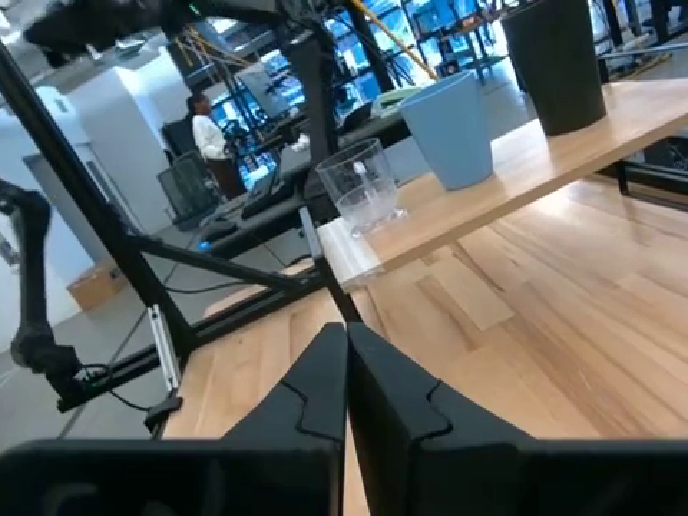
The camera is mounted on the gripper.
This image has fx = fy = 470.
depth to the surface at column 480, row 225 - 43 centimeters.
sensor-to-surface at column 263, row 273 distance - 80 centimeters.
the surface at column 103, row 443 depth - 3 centimeters.
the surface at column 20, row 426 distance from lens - 278 centimeters.
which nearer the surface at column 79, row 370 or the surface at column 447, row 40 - The surface at column 79, row 370.
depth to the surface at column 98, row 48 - 48 centimeters.
